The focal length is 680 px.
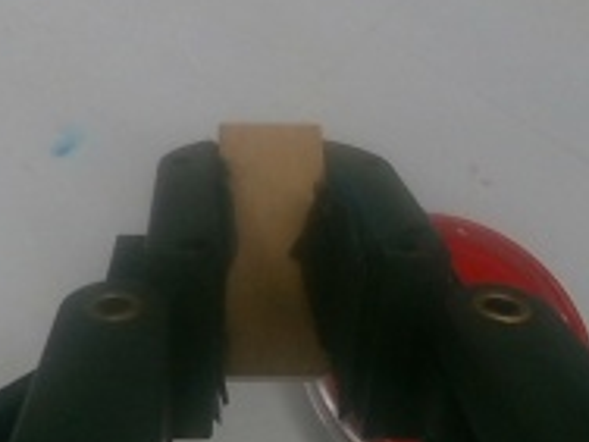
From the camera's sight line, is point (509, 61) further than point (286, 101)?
Yes

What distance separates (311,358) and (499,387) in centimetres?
3.1

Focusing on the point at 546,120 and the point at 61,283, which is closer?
the point at 61,283

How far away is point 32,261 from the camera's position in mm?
191

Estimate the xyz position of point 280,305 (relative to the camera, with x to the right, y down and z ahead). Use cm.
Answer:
(-0.2, 1.1, 9.2)

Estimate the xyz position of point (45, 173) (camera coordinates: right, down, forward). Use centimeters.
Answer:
(-7.8, -1.5, 20.5)

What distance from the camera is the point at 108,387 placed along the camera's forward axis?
2.35 inches

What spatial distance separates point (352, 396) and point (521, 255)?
0.449 feet

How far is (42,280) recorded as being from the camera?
0.19 metres

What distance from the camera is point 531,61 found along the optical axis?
0.894ft

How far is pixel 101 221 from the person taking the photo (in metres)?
0.20

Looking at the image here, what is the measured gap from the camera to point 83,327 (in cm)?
6.6

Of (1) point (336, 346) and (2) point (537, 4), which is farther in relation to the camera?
(2) point (537, 4)

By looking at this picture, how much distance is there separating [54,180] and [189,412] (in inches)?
5.74

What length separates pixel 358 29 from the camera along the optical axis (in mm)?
263

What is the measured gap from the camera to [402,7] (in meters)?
0.27

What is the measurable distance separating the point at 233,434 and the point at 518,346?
0.409 feet

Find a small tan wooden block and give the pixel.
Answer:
(271, 183)
